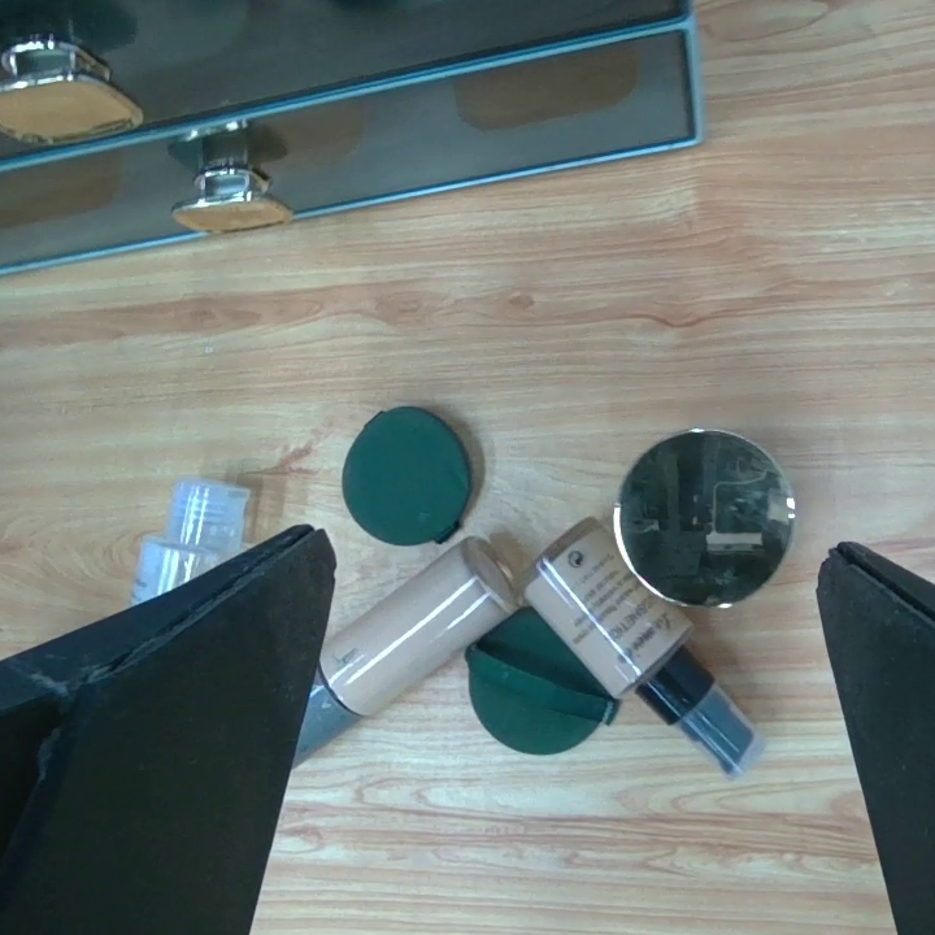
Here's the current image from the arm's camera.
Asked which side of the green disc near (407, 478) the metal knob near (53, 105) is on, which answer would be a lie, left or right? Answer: Right.
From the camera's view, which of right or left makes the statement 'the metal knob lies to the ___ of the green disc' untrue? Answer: Right.
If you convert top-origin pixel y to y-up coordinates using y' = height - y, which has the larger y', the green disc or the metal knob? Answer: The metal knob.
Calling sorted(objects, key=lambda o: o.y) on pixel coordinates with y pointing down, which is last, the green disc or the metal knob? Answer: The green disc.
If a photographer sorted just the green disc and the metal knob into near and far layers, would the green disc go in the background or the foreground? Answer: The background.
